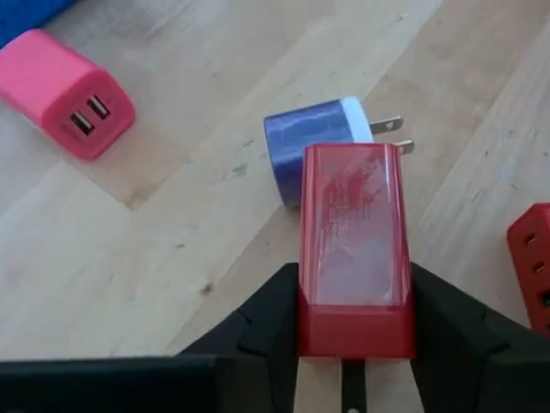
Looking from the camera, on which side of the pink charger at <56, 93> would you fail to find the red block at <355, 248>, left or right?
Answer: left
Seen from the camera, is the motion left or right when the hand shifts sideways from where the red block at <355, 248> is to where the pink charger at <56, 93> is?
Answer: left
